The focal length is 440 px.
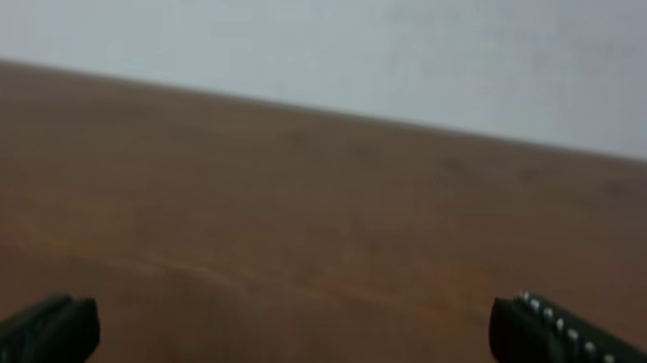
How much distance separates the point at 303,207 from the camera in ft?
1.380

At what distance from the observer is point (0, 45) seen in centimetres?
59.2

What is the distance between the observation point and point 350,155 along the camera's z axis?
523mm

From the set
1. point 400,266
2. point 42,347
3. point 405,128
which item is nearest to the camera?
point 42,347

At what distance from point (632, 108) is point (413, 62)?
306 millimetres

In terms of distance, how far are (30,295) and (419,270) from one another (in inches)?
11.43

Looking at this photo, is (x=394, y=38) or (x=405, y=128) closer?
(x=394, y=38)

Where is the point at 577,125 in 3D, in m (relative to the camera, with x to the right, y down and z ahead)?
(0.354, -0.079, 0.626)

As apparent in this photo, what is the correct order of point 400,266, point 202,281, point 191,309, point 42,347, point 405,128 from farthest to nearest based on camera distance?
point 405,128 > point 400,266 > point 202,281 > point 191,309 > point 42,347

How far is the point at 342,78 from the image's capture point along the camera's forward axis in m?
0.603

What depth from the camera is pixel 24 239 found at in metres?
0.324

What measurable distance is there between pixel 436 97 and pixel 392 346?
0.399 meters

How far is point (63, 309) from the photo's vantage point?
87mm

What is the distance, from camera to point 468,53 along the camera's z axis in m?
0.578

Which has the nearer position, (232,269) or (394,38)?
(232,269)

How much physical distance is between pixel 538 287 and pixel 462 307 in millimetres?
82

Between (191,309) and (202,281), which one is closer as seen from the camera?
(191,309)

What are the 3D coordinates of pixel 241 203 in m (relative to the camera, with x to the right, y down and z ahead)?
(-0.077, 0.021, 0.408)

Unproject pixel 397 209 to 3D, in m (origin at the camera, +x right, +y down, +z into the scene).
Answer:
(0.073, 0.027, 0.445)

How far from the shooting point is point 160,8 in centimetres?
56.0

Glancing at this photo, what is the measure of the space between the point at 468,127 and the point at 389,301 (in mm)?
376

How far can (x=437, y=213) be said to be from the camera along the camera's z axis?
450 mm

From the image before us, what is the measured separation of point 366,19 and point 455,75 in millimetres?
143
